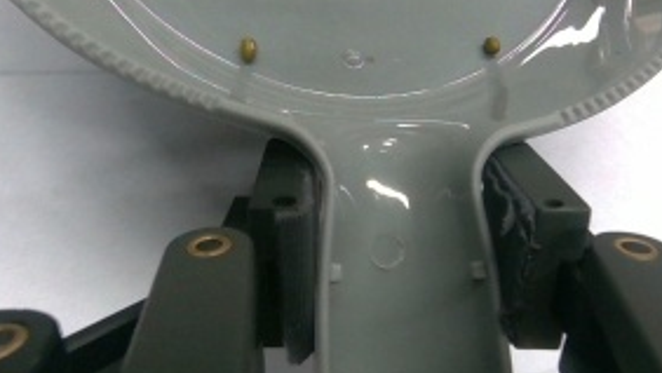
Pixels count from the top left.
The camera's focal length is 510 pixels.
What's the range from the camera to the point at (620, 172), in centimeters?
15.0 centimeters
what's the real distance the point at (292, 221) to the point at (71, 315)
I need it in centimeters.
6.1 centimeters
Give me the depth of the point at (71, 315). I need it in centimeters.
10.7 centimeters
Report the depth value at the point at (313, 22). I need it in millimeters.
115 millimeters
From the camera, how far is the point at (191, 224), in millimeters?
120 millimeters
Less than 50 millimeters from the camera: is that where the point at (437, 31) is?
no
